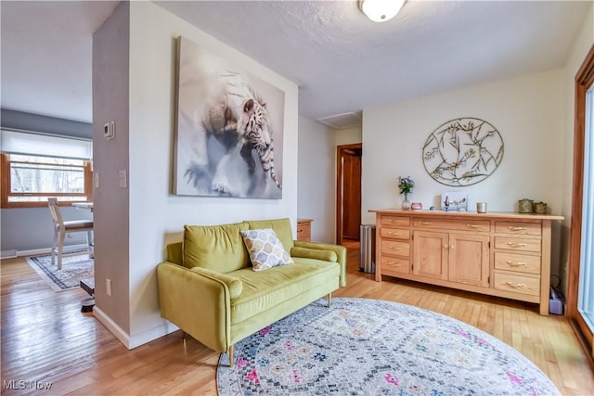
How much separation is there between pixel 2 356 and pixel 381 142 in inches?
169

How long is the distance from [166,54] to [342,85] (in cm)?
202

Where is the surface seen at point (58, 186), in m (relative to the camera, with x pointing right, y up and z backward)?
(-4.32, 0.20, -4.78)

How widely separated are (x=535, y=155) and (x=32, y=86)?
6.03 meters

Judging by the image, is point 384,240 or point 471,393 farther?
point 384,240

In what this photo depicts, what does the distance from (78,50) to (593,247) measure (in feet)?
15.6

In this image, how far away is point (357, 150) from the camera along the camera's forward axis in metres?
6.22

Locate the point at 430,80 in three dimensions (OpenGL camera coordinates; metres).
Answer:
(1.54, 1.36, -3.06)

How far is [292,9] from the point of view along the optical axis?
1.93 m

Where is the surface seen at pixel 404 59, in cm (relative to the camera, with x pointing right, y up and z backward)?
(106, 137, -262)

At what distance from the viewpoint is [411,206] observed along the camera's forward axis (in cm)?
348

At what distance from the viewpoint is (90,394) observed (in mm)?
1384

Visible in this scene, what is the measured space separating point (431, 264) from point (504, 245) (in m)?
0.71

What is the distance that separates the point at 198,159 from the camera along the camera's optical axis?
216cm

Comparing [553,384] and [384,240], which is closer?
[553,384]

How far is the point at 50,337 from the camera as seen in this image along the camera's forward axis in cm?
194

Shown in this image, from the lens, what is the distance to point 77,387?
4.72ft

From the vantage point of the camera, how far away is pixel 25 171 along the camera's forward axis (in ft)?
14.6

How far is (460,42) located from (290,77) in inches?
65.9

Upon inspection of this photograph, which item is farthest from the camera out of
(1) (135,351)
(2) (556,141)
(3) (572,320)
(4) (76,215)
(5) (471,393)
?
(4) (76,215)

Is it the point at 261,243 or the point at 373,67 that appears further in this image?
the point at 373,67

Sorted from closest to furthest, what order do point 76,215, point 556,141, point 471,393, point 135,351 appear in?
point 471,393
point 135,351
point 556,141
point 76,215

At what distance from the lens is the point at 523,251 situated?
2.49 metres
